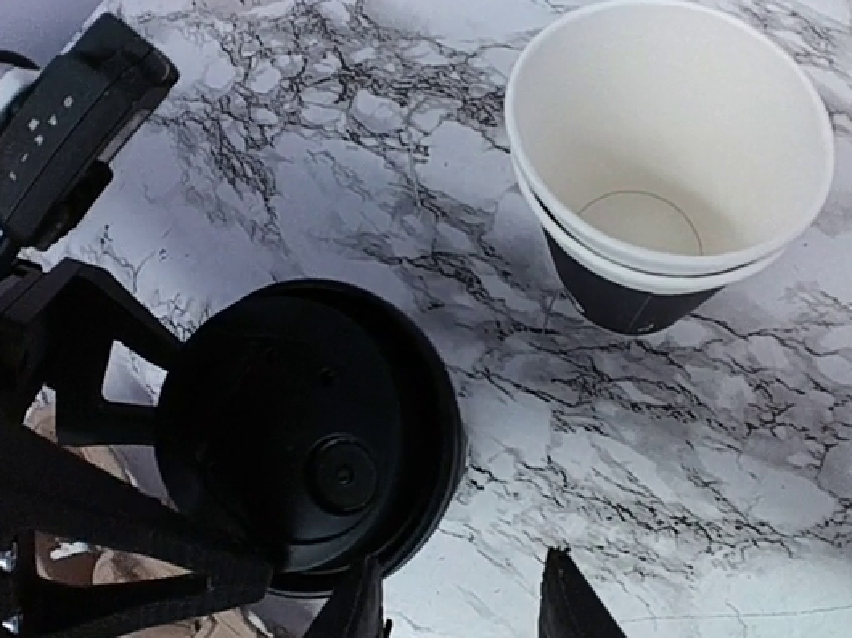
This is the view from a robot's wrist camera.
To guide a person at the camera from the cup to the black round lid, do I say go right or left?
Answer: left
Suppose the image is mirrored top-to-bottom; is the black round lid then positioned lower in it than the cup?
Answer: no
If the arm picks up the cup and sets it down on the black round lid, is its sideways motion in the image rightward?
Answer: no
Reading the photo row by row from the top, which of the black round lid or the cup would you reach first?
Answer: the cup
